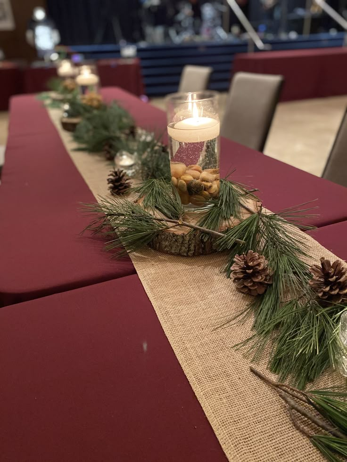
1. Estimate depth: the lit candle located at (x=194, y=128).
889 millimeters
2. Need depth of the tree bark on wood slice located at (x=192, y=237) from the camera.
882 millimeters
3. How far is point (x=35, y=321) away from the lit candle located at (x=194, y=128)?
382 millimeters
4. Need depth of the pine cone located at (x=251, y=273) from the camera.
799 millimeters
